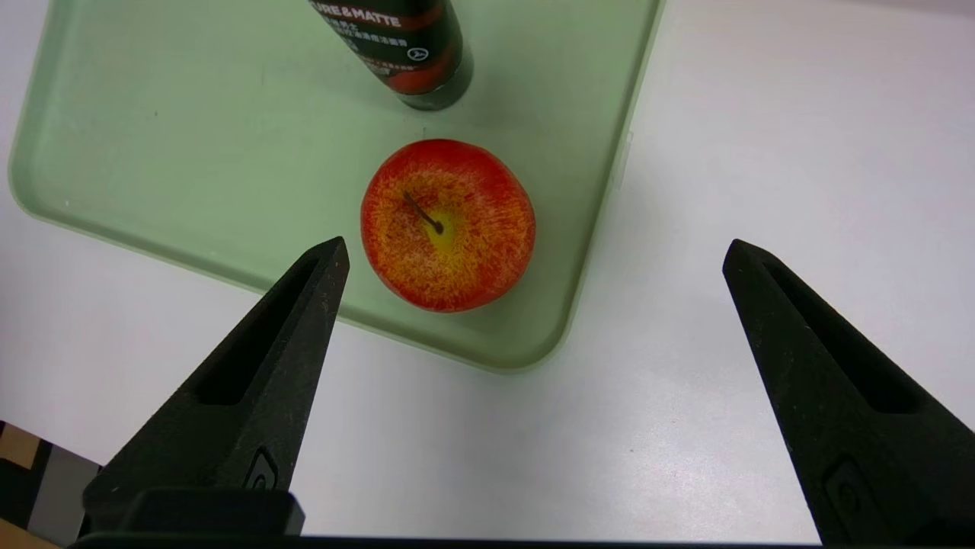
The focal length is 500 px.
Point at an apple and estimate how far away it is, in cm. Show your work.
Location: (448, 214)
Endpoints: (361, 226), (535, 226)
Span in pixels = 535 - 361 = 174 px
Physical span ≈ 7.5 cm
Distance from the camera = focal length * physical span / span in pixels = 500 * 7.5 / 174 = 21.6 cm
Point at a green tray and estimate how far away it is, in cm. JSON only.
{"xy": [215, 128], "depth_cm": 30.6}
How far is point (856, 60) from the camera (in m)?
0.239
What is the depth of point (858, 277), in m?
0.235
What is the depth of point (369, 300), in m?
0.281
